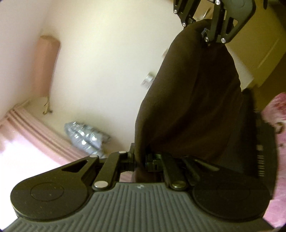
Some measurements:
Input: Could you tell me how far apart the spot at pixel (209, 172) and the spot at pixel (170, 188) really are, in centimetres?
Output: Estimated: 2.6 centimetres.
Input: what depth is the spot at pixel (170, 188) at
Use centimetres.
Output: Close to 6.0 centimetres.
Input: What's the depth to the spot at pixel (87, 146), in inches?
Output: I'd estimate 75.3 inches.
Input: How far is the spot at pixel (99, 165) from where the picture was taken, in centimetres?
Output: Estimated at 8.8 centimetres.
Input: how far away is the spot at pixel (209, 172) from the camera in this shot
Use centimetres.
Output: 6.7 centimetres from the camera.
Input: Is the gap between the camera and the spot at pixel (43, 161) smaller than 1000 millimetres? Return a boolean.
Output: False
